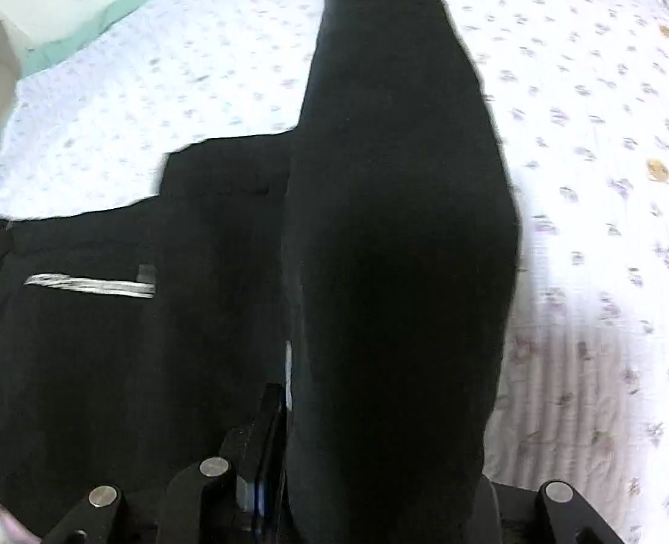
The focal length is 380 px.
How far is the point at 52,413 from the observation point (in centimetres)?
14.5

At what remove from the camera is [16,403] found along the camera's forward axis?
0.147m

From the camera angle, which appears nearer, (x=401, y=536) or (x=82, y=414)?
(x=401, y=536)

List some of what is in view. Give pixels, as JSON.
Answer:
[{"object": "white floral quilted bedspread", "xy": [665, 198]}, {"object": "grey pocket strip", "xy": [88, 284]}, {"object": "dark trouser leg", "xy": [403, 273]}]

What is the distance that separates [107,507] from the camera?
56 millimetres

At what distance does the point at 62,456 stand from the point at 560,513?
20.9 centimetres

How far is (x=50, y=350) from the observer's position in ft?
0.526

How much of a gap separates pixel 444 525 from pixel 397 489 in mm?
13

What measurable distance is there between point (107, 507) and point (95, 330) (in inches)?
5.24

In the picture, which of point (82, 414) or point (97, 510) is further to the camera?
point (82, 414)

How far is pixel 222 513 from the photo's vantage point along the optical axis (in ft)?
0.216

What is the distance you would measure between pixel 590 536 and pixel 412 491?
0.045 meters

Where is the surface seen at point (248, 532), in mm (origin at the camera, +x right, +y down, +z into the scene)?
(-18, 54, 63)

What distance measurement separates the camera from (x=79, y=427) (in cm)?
14.1

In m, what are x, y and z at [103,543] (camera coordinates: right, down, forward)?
(-0.043, 0.049, 0.045)

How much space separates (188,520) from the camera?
5.6 centimetres

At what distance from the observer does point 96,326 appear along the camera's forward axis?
0.540 feet
